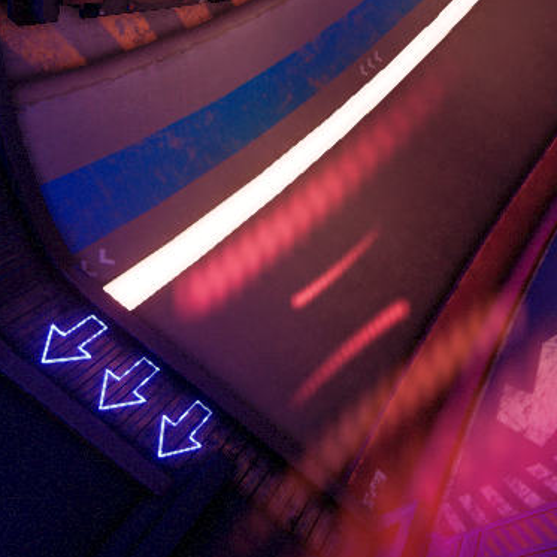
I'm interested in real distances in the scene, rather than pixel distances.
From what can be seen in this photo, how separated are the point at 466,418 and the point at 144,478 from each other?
278 inches

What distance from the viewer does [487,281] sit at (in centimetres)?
1550

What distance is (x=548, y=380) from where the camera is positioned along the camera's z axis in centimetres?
874

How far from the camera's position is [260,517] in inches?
353

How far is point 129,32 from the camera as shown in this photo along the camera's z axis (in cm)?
1166

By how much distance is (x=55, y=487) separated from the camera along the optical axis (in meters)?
8.52

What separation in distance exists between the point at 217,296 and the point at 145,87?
17.2 ft

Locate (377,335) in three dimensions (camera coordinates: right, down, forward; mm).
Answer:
(2973, 1710, 13876)

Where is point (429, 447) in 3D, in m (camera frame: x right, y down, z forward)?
(3.72, 4.16, 11.14)

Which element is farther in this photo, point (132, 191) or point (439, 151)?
point (439, 151)

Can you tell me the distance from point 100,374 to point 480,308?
11.3 metres

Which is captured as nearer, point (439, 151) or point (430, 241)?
point (430, 241)

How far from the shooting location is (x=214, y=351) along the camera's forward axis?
11849 mm

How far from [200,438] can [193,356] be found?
2.24 m

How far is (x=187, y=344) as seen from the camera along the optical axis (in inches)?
461

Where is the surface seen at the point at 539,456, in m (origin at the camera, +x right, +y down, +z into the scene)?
(4.35, 2.97, 7.30)

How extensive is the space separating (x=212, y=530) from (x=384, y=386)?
6.31m

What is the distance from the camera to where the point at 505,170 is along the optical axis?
1862 cm

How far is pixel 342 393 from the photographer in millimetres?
12473

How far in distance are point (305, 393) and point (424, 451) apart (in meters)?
3.30

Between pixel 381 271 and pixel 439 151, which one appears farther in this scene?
pixel 439 151

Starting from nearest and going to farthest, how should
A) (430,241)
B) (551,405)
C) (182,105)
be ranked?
(551,405), (182,105), (430,241)

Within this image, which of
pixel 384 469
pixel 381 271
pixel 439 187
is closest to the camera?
pixel 384 469
